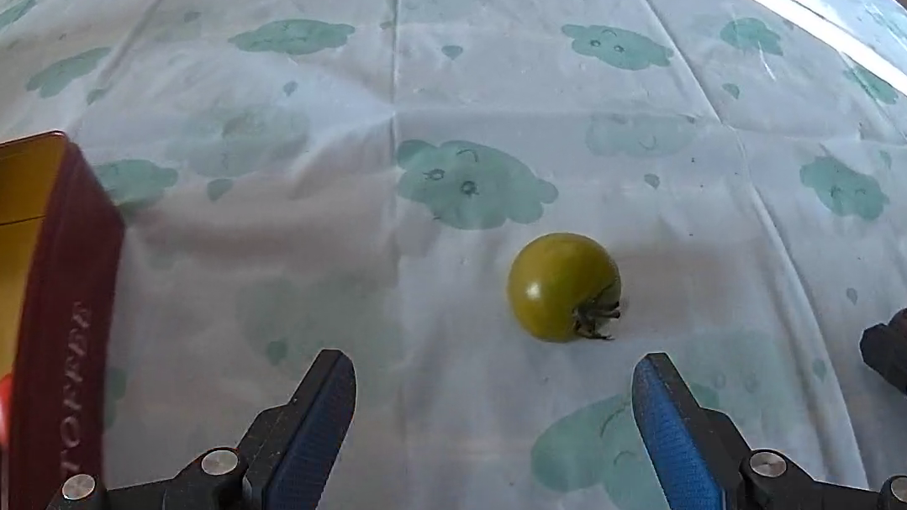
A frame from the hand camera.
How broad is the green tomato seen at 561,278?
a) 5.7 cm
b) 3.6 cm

b

